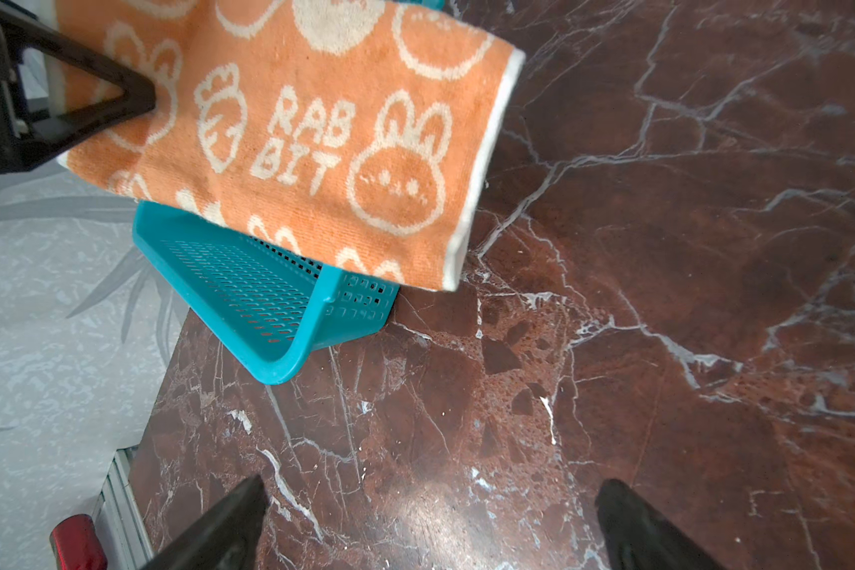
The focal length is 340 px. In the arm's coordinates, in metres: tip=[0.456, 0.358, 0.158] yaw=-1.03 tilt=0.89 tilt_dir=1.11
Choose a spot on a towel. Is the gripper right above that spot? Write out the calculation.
Towel: pixel (317, 133)
Going straight down, the gripper lands at: (549, 436)
Offset right in the image ~ -0.080 m
Offset up in the image ~ 0.158 m
Image right, in the arm's axes = (cos(yaw), sin(yaw)) = (cos(-1.03), sin(-1.03)) = (0.515, -0.857)
Image up, in the arm's axes = (-sin(yaw), cos(yaw)) = (0.857, 0.515)
Move = offset right * image right + offset up * image up = -0.080 * (0.515, -0.857) + 0.158 * (0.857, 0.515) = (0.094, 0.150) m
New position = tip + move = (0.456, 0.358) + (0.094, 0.150) = (0.550, 0.508) m
Length of the move = sqrt(0.094**2 + 0.150**2) = 0.177 m
Lined up (within 0.02 m)? 0.177 >= 0.02, so no
